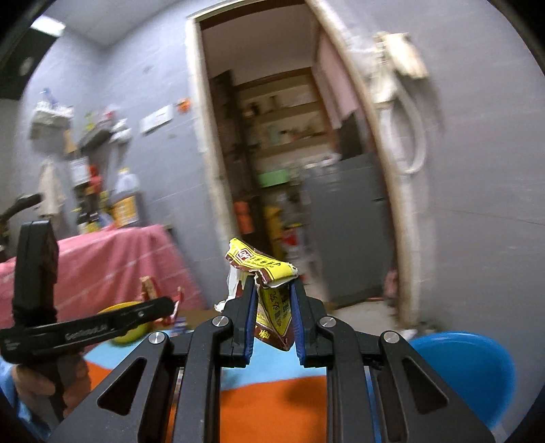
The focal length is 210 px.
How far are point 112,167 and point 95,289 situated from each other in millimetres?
776

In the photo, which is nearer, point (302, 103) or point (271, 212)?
point (271, 212)

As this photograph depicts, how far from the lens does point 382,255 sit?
1.092 meters

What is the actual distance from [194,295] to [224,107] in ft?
5.052

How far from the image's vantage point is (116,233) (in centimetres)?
50.9

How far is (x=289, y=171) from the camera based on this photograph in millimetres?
1906

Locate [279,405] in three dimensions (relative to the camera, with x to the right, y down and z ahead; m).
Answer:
(0.009, 0.179, 0.153)

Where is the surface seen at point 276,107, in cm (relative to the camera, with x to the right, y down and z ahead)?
(6.3, -124.7, 194.2)

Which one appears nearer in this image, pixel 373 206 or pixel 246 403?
pixel 246 403

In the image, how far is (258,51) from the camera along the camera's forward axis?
1.502m

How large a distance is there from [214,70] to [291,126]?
3.292 ft

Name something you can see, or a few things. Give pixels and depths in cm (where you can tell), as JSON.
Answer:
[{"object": "yellow wrapper", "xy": [268, 292], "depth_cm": 11.4}, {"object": "blue bin", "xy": [467, 371]}]

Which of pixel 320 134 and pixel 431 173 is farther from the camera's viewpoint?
pixel 320 134

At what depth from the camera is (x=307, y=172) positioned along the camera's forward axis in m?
1.085

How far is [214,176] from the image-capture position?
793 mm

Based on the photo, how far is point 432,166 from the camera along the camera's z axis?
0.582m

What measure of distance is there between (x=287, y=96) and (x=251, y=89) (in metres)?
0.413

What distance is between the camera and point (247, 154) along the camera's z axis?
165.9 centimetres
